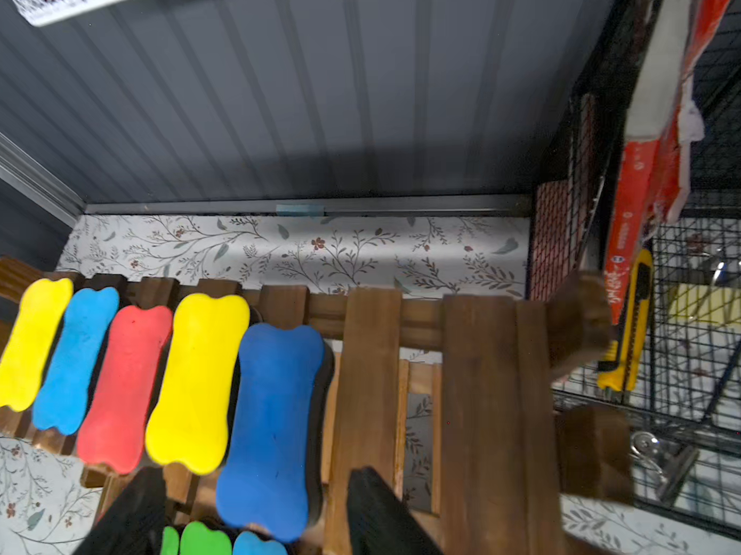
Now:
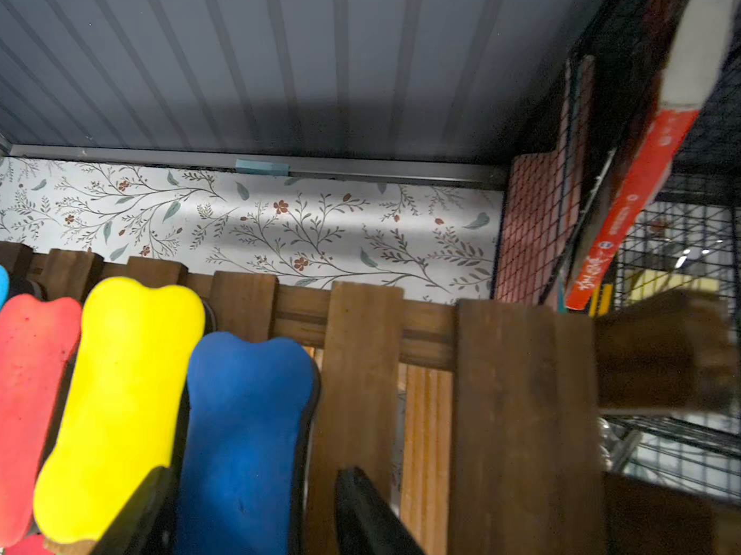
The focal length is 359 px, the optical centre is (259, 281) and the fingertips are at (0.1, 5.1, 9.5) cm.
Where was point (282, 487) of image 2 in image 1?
[302, 424]
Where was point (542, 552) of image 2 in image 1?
[509, 472]
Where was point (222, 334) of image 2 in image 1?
[262, 324]
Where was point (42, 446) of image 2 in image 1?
[147, 404]
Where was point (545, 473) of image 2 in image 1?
[509, 416]
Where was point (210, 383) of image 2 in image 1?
[254, 356]
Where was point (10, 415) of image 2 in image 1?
[124, 386]
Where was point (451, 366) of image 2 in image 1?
[441, 345]
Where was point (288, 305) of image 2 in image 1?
[317, 308]
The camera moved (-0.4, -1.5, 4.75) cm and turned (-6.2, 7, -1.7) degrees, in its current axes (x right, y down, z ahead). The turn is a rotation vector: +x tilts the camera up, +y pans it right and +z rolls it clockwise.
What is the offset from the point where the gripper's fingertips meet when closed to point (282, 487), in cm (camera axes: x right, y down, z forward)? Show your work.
Match in image 1: (302, 424)
Lens distortion: small
Corrected for the turn = (302, 424) rotated by (6.2, -7, 1.7) degrees = (254, 380)
Shift in y = 380 - 487 = -107 px
Pixels from centre = 380 - 281 = 99 px
Depth = (focal length * move down - pixels from centre * move ahead) / shift = (359 * (-1.5) - 99 * 4.75) / (-107) = (-538.5 - 470.25) / (-107) = -1008.75 / (-107) = 9.4 cm
Right of the camera ≈ 0.6 cm
Down from the camera ≈ 5.1 cm
Offset = (right, down, depth) - fingertips = (0.6, 5.1, 9.4) - (0.1, 5.1, 9.5) = (0.5, 0.0, -0.1) cm
Between the fingers? yes
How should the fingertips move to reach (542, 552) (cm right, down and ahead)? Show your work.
Match in image 1: (509, 472)
Lens distortion: small
Corrected for the turn = (509, 472) rotated by (6.2, -7, 1.7) degrees = (434, 419)
Shift in y = 419 - 552 = -133 px
Pixels from centre = 419 - 281 = 138 px
Depth = (focal length * move down - pixels from centre * move ahead) / shift = (359 * (-1.5) - 138 * 4.75) / (-133) = (-538.5 - 655.5) / (-133) = -1194 / (-133) = 9.0 cm
Right of the camera ≈ 7.1 cm
Down from the camera ≈ 6.3 cm
Offset = (right, down, depth) - fingertips = (7.1, 6.3, 9.0) - (0.1, 5.1, 9.5) = (7.0, 1.2, -0.5) cm
Between the fingers? no
